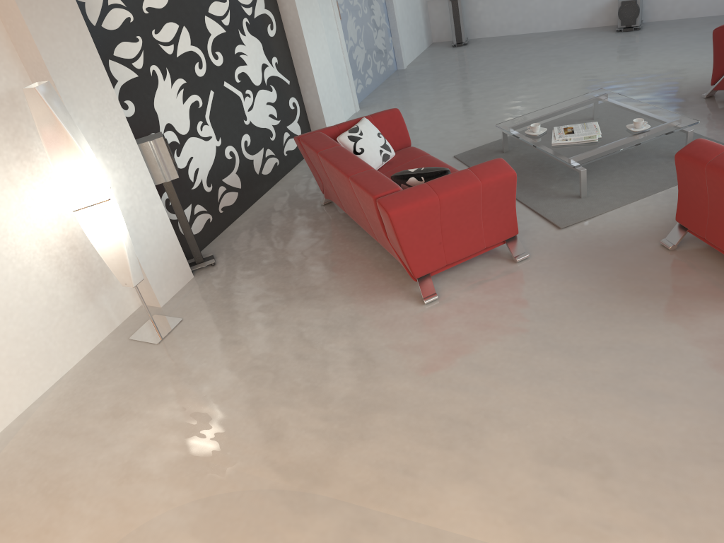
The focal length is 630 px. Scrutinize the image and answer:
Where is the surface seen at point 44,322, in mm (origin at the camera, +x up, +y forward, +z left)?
(-329, 4075, 2061)

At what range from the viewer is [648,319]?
11.5 feet

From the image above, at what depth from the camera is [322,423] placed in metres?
3.36

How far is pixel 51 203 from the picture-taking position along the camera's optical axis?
4054 mm

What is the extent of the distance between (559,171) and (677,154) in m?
1.46

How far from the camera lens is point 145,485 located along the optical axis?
3259 mm

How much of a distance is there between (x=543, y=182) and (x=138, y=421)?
3489 mm

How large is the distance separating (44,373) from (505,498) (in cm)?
304

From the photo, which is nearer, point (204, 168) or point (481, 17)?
point (204, 168)

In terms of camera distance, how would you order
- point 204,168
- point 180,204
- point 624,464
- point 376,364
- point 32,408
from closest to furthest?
point 624,464 → point 376,364 → point 32,408 → point 180,204 → point 204,168

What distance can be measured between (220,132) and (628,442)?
13.3 feet

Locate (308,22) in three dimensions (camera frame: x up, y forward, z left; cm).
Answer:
(243, 611, 52)

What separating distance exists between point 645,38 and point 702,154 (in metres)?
4.72

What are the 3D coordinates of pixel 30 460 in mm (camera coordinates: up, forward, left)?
(-1085, 3598, 1901)

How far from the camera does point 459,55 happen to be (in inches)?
336

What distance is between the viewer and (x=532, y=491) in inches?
109

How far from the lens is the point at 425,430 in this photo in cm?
317

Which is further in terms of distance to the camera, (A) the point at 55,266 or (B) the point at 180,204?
(B) the point at 180,204

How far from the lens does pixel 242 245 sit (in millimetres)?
5250

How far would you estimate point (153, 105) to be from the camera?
15.5 feet

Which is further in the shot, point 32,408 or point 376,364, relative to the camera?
point 32,408

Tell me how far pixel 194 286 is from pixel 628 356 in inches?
123

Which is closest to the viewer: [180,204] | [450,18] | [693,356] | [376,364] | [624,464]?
[624,464]
